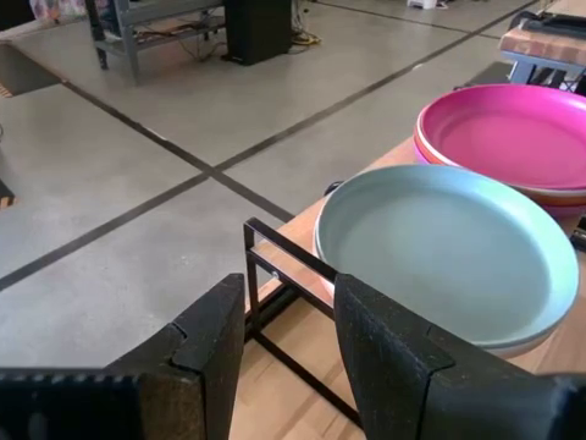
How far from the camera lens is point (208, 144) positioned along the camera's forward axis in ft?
8.29

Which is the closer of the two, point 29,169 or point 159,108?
point 29,169

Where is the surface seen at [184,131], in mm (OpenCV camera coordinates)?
(-741, -604, 2651)

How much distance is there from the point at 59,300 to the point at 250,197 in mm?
1026

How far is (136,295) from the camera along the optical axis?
5.050 ft

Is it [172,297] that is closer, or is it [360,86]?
[172,297]

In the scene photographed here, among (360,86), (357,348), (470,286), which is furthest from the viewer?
(360,86)

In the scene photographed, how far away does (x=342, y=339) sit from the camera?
0.10 meters

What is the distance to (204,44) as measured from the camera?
412.5 cm

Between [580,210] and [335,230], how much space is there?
0.23 metres

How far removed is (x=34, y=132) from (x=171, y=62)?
1.56 meters

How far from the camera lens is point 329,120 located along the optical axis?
9.298 ft

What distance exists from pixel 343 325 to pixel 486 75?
4093 mm

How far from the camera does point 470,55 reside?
4.00m

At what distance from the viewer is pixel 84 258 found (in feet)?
5.53

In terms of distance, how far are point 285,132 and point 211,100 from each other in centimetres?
77.5

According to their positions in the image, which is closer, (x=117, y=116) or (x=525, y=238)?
(x=525, y=238)

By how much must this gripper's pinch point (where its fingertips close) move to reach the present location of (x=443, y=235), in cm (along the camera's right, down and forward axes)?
(12.3, -0.7, 22.9)

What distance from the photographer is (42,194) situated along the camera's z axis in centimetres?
203.4

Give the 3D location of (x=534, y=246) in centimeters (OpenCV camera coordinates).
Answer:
(18.7, 2.1, 32.3)

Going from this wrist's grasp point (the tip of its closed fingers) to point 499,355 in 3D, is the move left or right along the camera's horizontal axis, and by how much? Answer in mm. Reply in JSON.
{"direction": "right", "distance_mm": 125}

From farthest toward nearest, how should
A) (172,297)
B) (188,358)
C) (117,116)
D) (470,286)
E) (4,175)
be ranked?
(117,116)
(4,175)
(172,297)
(470,286)
(188,358)

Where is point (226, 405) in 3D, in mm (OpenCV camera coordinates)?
(-13, 37, 77)

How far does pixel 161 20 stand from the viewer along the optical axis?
3629 millimetres

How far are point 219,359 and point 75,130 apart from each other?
118.58 inches

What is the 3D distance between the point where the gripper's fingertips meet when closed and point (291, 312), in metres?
0.38

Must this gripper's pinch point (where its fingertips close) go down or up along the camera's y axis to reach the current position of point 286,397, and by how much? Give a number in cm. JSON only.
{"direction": "down", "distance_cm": 15.8}
